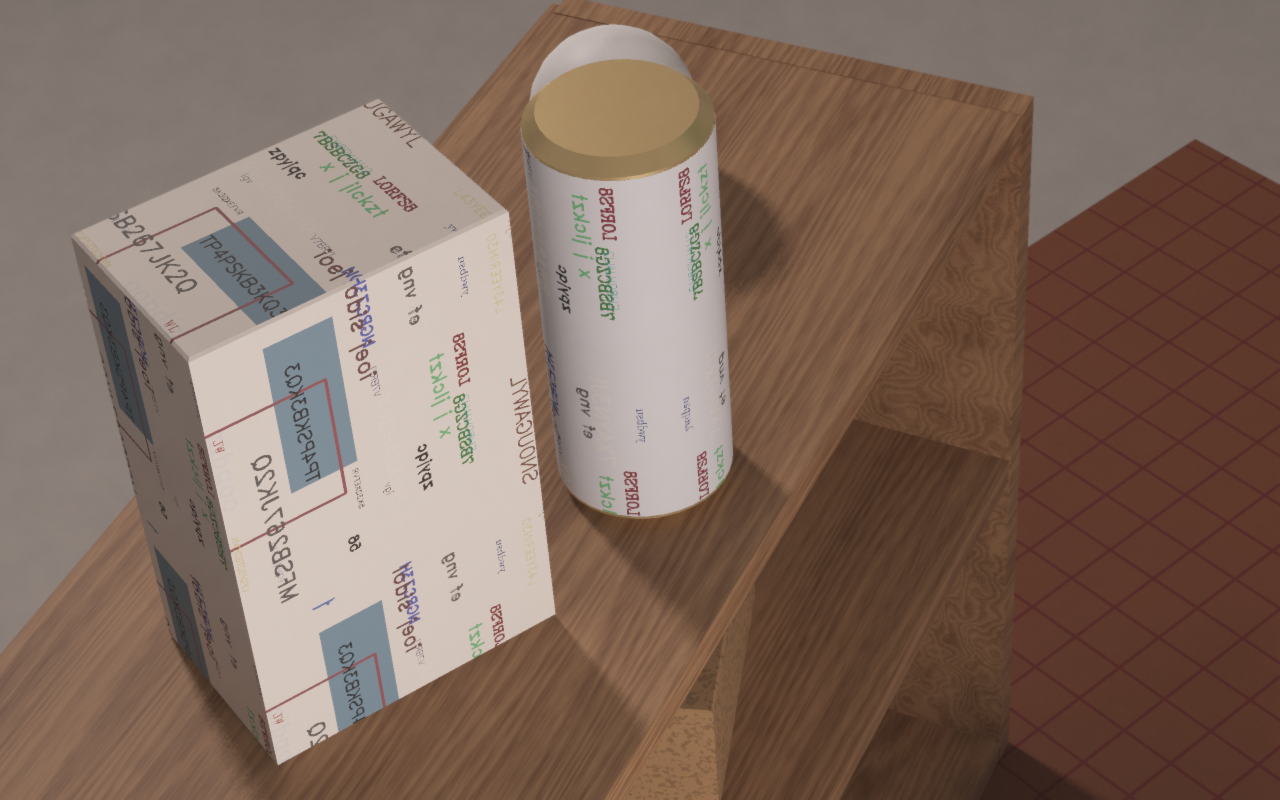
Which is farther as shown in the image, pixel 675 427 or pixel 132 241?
pixel 675 427

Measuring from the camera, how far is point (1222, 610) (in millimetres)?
1253

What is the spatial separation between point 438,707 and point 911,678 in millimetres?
441

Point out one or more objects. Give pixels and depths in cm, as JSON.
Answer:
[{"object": "box", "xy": [325, 421], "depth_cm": 70.9}]

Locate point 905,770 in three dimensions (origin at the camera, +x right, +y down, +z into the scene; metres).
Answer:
(0.112, 0.156, 1.180)

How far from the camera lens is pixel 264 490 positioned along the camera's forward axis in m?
0.71

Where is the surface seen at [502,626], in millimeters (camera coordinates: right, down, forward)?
(-39, 64, 794)

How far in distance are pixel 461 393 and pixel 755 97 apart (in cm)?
29.0

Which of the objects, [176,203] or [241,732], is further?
[241,732]

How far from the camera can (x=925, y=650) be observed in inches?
46.12

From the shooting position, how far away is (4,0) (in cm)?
296.3

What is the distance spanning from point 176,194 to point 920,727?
56.7 cm

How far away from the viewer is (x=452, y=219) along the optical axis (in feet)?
2.31

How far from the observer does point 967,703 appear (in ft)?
3.88

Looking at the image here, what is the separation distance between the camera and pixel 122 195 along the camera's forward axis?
8.838 feet

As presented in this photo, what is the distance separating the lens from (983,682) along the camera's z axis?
116.8 cm

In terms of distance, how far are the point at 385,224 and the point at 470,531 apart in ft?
0.33
